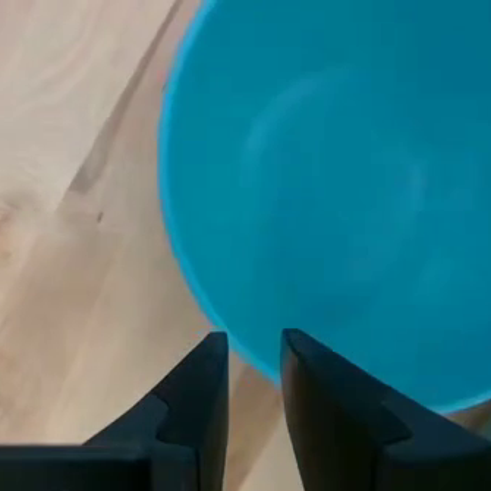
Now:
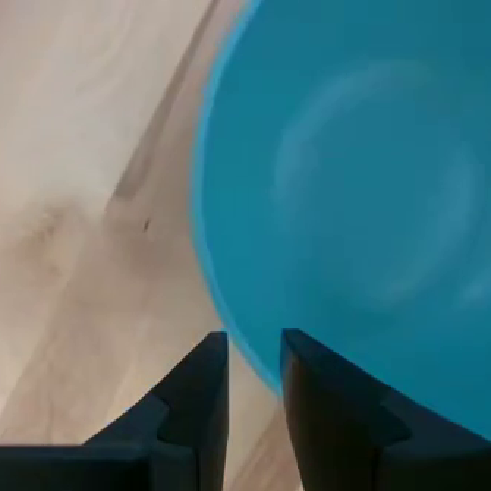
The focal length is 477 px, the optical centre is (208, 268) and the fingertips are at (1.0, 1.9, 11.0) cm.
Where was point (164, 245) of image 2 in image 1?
[116, 235]
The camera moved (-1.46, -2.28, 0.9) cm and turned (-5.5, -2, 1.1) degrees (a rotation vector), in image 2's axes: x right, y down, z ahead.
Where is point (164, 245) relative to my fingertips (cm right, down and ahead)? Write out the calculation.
Match in image 1: (116, 235)
Lens distortion: small
Corrected for the turn = (116, 235) rotated by (5.5, 2, -1.1) degrees = (131, 191)
Parallax in y = 191 - 245 = -54 px
Pixels from centre = 191 - 268 = -77 px
Depth = (focal length * move down - pixels from centre * move ahead) / parallax = (477 * (-2.28) - (-77) * 0.9) / (-54) = (-1087.56 - (-69.3)) / (-54) = -1018.26 / (-54) = 18.9 cm
Right of the camera = (x - centre x) * depth / focal length = (164 - 208) * 18.9 / 477 = -1.7 cm
Down from the camera = (y - centre y) * depth / focal length = (245 - 268) * 18.9 / 477 = -0.9 cm
From the fingertips = (right, down, depth) - fingertips = (-1.7, -0.9, 18.9) - (1.0, 1.9, 11.0) = (-2.7, -2.8, 7.9) cm
Is that point where the fingertips would close? no
